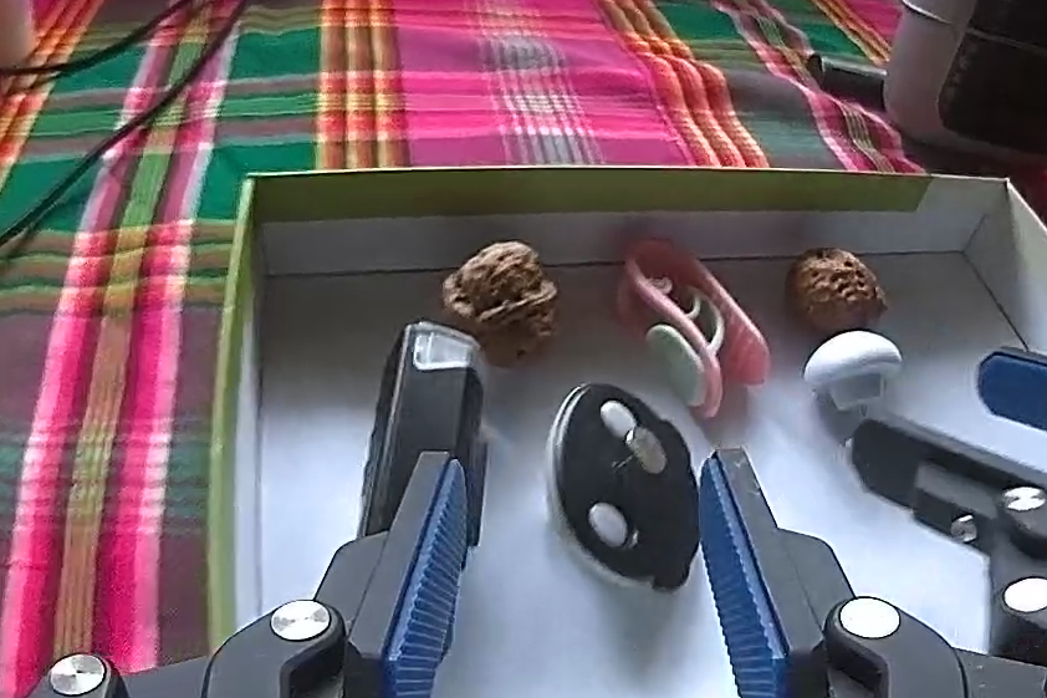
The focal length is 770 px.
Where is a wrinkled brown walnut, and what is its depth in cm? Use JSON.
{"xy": [501, 299], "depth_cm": 17.0}
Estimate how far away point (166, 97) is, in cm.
23.8
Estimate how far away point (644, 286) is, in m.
0.19
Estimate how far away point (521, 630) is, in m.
0.14
